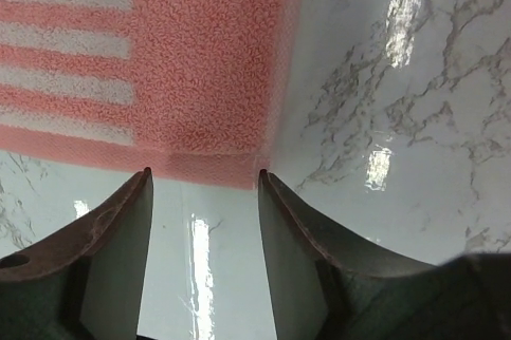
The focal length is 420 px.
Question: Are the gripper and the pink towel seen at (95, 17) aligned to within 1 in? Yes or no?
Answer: No

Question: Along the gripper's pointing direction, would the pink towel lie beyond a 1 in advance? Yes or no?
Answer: Yes

